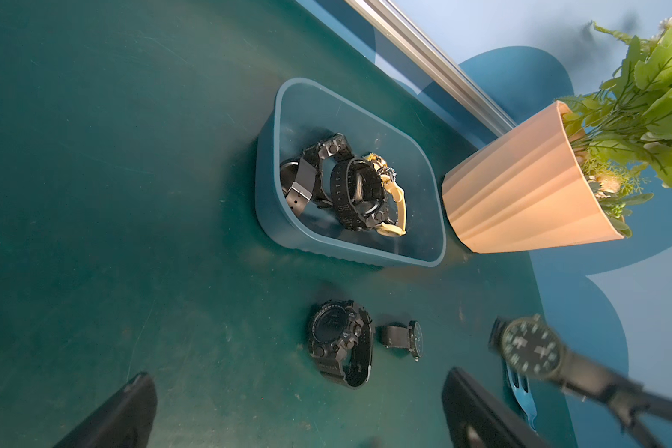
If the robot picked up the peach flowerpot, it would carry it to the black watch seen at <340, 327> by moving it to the left in the frame.
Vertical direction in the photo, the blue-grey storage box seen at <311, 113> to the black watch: down.
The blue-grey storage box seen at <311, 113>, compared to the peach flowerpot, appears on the left side in the image.
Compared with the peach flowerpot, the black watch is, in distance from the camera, closer.
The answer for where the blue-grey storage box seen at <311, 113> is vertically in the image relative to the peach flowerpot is up.
